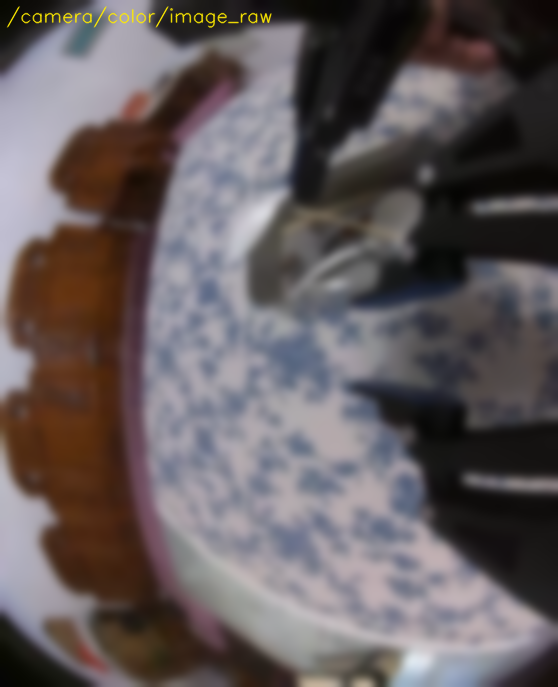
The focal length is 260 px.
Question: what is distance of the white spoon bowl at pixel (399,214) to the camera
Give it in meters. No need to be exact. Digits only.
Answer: 0.20

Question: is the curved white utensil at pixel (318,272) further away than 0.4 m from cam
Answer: Nope

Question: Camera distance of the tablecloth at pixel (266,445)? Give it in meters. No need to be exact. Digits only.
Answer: 0.29

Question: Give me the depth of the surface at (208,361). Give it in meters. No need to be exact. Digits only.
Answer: 0.37

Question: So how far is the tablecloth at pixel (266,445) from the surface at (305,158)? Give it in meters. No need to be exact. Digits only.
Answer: 0.28

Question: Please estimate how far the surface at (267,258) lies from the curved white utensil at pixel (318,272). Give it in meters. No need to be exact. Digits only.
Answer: 0.07

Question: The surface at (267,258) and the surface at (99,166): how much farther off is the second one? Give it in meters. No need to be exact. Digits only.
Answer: 0.62

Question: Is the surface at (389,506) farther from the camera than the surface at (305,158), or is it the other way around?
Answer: surface at (389,506)

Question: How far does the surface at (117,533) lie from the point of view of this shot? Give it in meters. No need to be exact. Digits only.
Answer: 0.84

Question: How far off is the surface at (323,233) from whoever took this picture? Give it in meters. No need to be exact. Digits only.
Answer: 0.26

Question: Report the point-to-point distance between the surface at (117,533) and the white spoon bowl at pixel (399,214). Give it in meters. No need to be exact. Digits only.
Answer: 1.58

